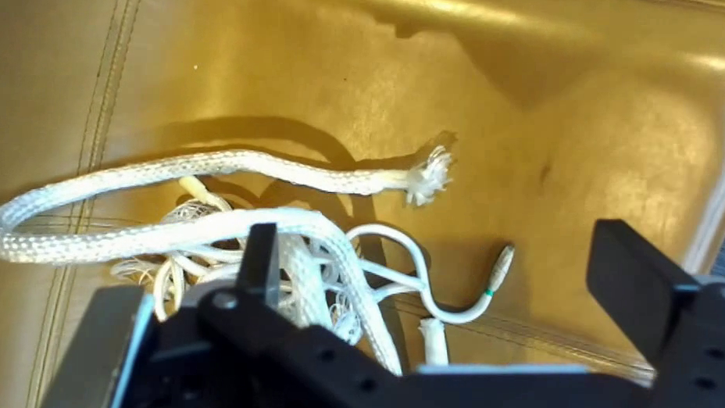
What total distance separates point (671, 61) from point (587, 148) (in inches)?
2.64

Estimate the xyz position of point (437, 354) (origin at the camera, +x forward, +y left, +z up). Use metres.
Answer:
(0.385, -0.049, -0.099)

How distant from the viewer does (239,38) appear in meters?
0.36

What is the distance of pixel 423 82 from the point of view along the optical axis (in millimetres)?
357

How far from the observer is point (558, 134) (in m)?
0.36

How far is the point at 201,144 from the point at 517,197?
0.21 metres

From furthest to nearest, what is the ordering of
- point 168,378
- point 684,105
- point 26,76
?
1. point 684,105
2. point 26,76
3. point 168,378

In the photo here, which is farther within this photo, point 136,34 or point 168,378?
point 136,34

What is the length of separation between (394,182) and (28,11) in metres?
0.23

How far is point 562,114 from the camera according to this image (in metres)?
0.35

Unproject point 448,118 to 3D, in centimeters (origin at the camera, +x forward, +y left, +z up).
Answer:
(36.0, -5.3, 5.4)

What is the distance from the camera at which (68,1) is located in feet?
0.97

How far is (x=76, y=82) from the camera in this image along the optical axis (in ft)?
1.06

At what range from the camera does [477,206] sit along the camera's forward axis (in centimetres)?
37.1

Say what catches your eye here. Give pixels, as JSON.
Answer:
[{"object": "white rope", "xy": [146, 240]}]

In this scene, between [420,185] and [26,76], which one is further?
[420,185]

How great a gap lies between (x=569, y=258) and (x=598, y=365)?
0.07 metres

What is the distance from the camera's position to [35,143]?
1.037 feet
